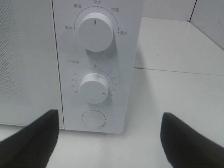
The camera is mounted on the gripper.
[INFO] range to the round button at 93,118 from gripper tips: 15 cm.
